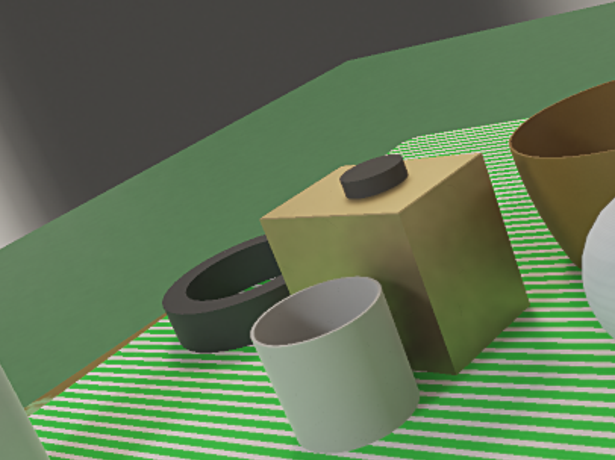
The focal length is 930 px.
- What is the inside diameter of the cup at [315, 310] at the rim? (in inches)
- 2.0 inches
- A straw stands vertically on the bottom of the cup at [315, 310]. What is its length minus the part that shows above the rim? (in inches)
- 1.7 inches
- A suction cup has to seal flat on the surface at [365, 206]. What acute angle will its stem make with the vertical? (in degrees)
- 1 deg
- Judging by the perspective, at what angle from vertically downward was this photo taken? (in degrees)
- 73 deg
